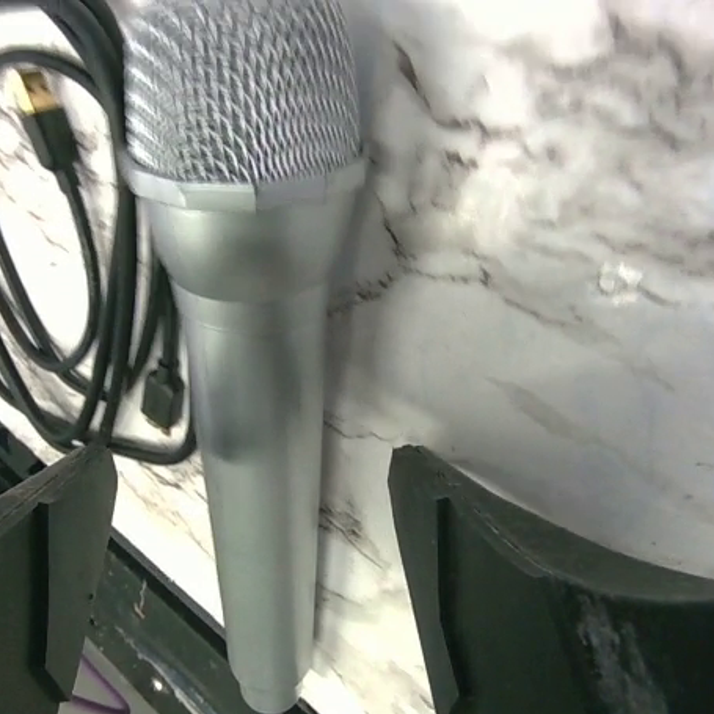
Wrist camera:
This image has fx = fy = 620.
- How far should I advance the hand so its fingertips are level with the grey microphone, in centimeters? Reply in plain English.
- Close to 1.7 centimetres.
